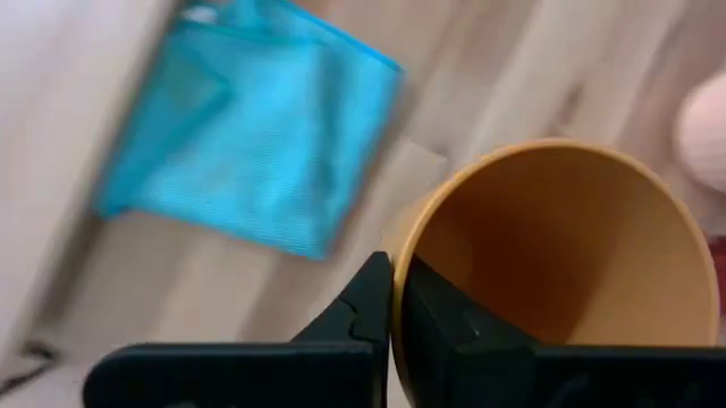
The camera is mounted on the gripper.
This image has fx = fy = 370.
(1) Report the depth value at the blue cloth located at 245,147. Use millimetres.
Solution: 255 millimetres, roughly.
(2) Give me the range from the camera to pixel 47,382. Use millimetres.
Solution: Estimated at 284 millimetres.
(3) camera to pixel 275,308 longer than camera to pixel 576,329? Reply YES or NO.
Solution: YES
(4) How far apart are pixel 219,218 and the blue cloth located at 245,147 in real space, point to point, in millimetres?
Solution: About 52 millimetres.
